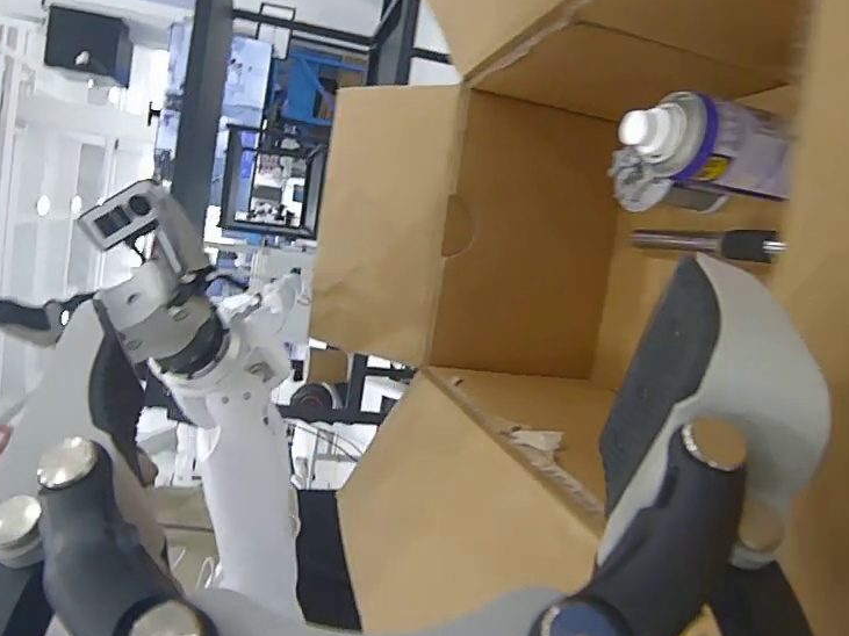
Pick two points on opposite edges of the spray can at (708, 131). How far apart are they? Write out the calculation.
Actual size ≈ 4.6 cm
Endpoints: (699, 185), (714, 99)
Size in the image = √((714 − 699)² + (185 − 99)²) = 87 px
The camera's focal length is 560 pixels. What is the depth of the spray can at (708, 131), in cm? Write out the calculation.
Distance from the camera = focal length × actual size / size in the image = 560 × 4.6 / 87 = 29.6 cm
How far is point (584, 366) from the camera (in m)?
0.483
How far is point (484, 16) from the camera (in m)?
0.362
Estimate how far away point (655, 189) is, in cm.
35.5
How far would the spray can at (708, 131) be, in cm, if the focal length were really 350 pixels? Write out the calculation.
Distance from the camera = focal length × actual size / size in the image = 350 × 4.6 / 87 = 18.5 cm
